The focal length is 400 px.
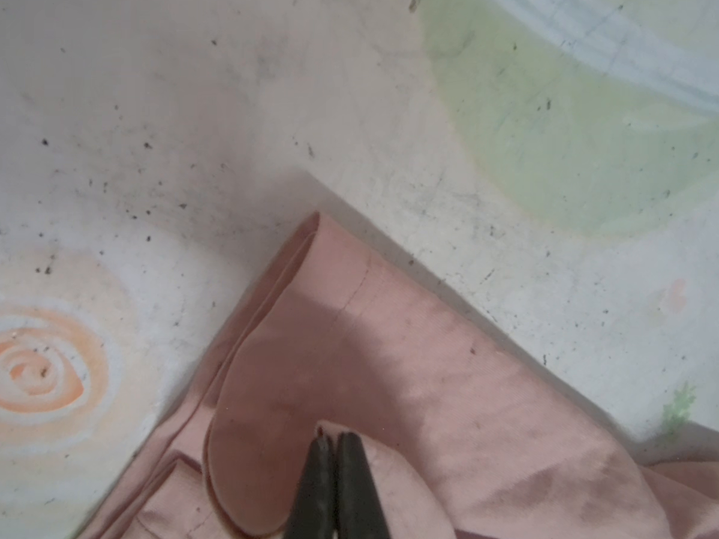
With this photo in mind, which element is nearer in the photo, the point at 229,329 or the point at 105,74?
the point at 105,74

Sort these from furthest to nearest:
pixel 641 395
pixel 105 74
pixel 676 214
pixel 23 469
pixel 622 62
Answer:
pixel 641 395 > pixel 676 214 > pixel 622 62 > pixel 23 469 > pixel 105 74

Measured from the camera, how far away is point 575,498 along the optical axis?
0.586ft

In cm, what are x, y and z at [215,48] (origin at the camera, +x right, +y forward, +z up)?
(-3.9, 10.2, 5.5)

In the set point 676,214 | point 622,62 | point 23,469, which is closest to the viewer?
point 23,469

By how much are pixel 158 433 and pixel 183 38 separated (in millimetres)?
110

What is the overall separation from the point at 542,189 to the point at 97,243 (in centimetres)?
14.8

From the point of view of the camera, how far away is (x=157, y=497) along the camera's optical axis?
0.431ft

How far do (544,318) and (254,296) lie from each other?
0.12 m

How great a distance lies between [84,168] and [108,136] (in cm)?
1.0

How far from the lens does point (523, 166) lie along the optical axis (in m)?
0.14

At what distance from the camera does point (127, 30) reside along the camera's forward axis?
0.309 ft

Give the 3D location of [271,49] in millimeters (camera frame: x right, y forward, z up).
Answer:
(-25, 106, 57)

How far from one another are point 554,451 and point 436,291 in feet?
0.28

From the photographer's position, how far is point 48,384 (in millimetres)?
115

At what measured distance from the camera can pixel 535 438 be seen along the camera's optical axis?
0.17 metres

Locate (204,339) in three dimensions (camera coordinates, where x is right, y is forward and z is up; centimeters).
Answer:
(-4.9, 12.6, -2.0)

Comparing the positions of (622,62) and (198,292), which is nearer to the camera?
(198,292)

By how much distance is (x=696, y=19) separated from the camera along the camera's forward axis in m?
0.15

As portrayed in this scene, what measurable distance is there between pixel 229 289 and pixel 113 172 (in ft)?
0.14

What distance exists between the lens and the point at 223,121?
10.8 centimetres

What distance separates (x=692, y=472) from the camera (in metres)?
0.23

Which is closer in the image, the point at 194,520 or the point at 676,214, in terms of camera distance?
the point at 194,520
